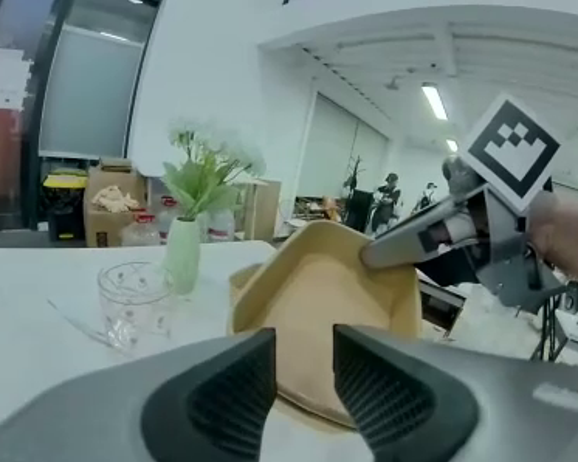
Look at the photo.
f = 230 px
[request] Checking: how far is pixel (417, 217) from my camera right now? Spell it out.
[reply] nineteen centimetres
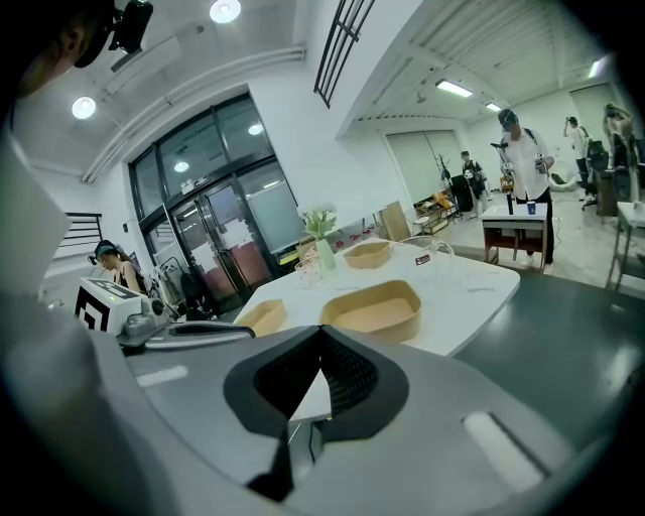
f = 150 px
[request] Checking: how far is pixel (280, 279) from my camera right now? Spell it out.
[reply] seventy-nine centimetres
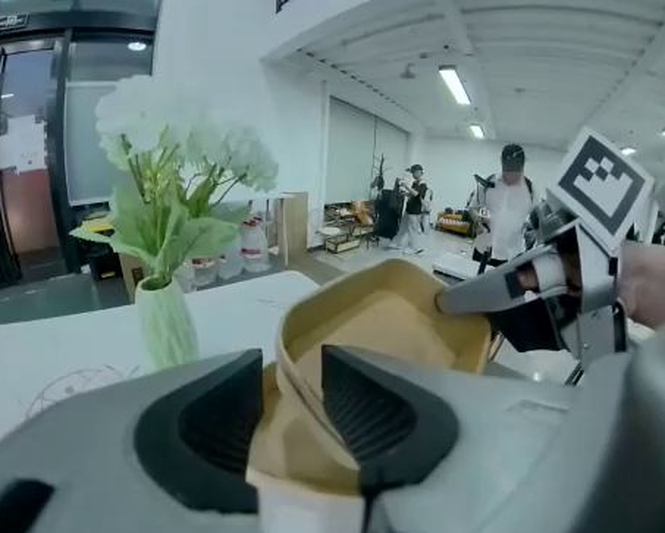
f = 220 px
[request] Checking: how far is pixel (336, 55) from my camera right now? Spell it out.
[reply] two hundred twenty-six centimetres
